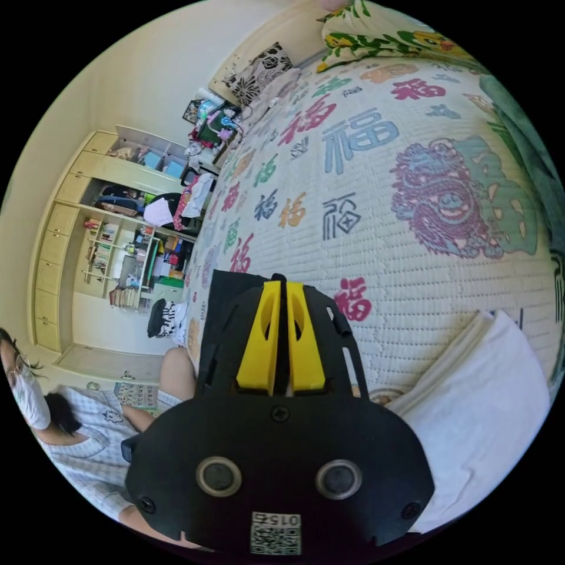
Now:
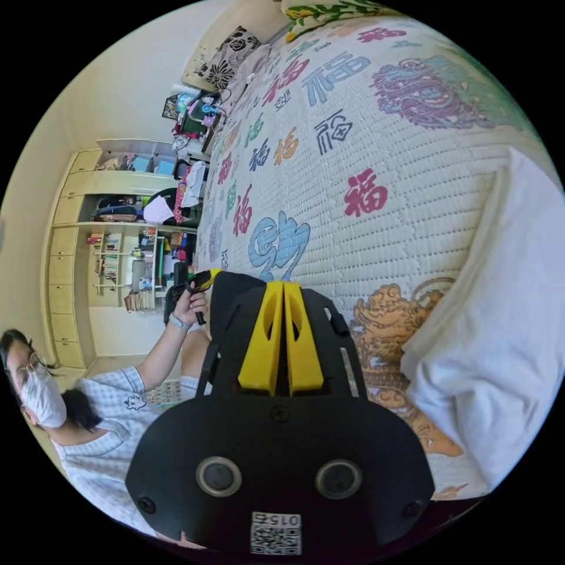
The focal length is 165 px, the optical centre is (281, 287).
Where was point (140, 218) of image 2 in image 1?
[140, 215]
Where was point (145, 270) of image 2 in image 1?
[135, 268]
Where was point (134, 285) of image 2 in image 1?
[121, 281]
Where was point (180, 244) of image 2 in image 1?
[174, 249]
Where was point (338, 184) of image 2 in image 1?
[331, 280]
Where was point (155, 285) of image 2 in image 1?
[142, 285]
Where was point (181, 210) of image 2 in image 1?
[181, 218]
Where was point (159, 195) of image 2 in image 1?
[162, 197]
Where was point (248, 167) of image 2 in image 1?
[253, 212]
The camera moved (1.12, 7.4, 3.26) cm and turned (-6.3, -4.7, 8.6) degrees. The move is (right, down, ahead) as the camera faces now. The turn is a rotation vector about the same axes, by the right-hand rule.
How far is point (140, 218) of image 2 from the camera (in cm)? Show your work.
In image 1: (140, 215)
Lens distortion: too large to triangulate
Estimated depth: about 184.2 cm
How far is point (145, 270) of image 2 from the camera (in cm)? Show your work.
In image 1: (135, 268)
Lens distortion: too large to triangulate
Estimated depth: about 206.9 cm
